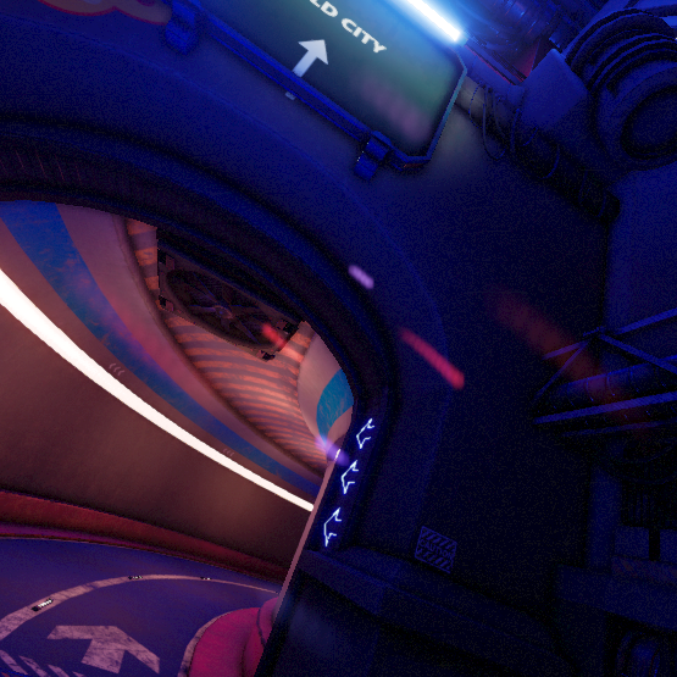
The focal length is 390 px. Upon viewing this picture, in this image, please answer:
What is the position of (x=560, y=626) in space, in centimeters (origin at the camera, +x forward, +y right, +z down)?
(774, 459, 595)

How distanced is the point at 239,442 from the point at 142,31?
32.7 m

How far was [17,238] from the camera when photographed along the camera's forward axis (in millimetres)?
13570

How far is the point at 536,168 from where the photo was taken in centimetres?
1275

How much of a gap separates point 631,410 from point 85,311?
21006 millimetres

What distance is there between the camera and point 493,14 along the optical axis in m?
32.7

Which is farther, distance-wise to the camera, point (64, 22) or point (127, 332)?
point (127, 332)

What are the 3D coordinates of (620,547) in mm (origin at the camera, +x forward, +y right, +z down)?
(7635, 5734, 4246)

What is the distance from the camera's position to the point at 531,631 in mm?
7477

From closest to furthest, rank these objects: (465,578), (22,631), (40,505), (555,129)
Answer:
(465,578)
(22,631)
(555,129)
(40,505)

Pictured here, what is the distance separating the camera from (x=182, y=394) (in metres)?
28.9

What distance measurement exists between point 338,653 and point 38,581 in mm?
12561

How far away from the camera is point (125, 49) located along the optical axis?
8763 millimetres

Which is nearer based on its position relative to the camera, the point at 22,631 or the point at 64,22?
the point at 64,22

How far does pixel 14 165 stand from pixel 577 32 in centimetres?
3898

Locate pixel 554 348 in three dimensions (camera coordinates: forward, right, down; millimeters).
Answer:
(10907, 6141, 290)

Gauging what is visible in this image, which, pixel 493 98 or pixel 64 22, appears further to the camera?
pixel 493 98

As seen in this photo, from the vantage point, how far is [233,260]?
529 inches

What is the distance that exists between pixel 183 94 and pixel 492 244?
8856mm

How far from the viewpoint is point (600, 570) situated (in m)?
8.43

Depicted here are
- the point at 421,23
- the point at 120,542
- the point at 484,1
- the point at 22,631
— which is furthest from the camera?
the point at 484,1

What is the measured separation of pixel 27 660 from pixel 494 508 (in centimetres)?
1086

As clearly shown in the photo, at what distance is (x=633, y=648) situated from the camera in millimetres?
6858
